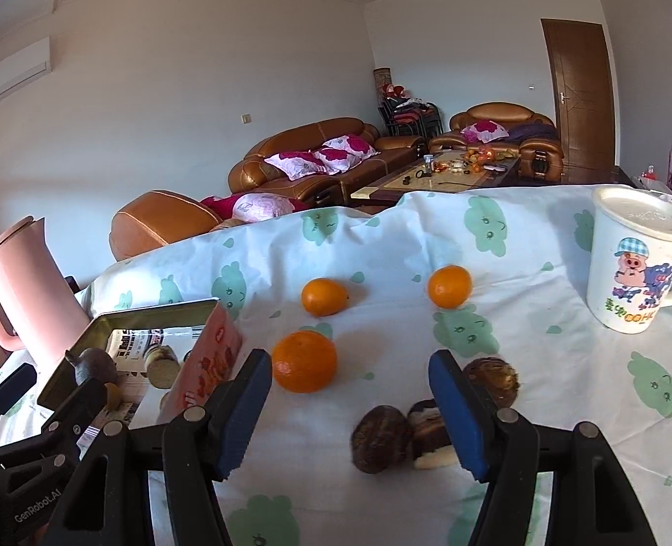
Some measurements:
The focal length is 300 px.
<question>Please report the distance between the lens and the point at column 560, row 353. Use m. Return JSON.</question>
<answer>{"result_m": 0.163}</answer>
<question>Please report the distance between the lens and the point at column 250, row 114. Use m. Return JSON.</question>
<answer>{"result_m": 2.572}</answer>
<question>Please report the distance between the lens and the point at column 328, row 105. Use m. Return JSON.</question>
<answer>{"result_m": 3.282}</answer>
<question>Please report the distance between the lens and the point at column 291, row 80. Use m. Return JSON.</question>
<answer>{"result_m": 2.823}</answer>
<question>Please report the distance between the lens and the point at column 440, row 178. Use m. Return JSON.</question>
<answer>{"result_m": 1.640}</answer>
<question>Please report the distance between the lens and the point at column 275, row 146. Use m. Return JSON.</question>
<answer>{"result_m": 2.563}</answer>
